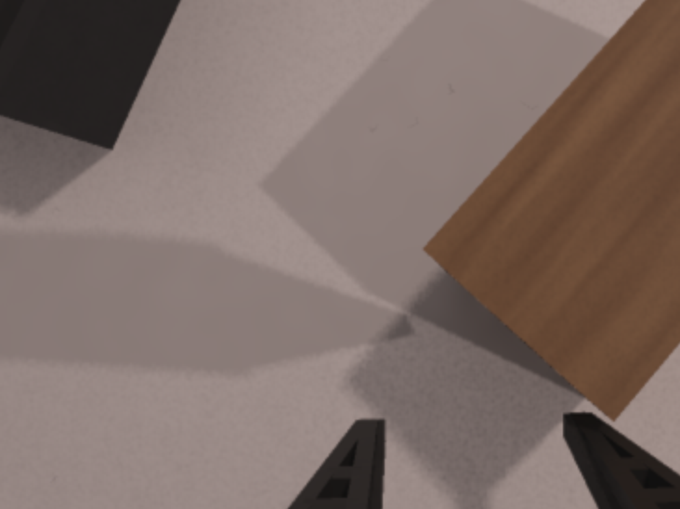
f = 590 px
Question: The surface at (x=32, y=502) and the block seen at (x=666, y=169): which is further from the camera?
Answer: The surface at (x=32, y=502).

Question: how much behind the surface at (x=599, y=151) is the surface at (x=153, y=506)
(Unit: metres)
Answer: ~0.067 m.

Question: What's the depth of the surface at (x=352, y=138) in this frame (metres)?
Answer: ~0.161 m.

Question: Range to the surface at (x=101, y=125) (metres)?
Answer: ~0.177 m.

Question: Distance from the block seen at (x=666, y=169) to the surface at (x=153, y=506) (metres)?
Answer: ~0.143 m.

